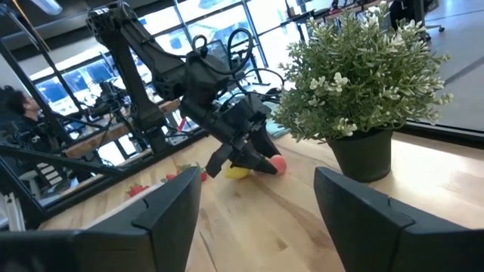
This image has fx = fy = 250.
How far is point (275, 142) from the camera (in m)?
0.554
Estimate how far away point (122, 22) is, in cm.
49.1
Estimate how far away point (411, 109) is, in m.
0.261
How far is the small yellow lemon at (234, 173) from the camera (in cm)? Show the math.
Real span ≈ 4.5 cm
Endpoints: (225, 173), (248, 173)
Span in pixels = 248 - 225 = 23 px
Distance = focal length × real span / span in pixels = 250 × 4.5 / 23 = 48.9 cm
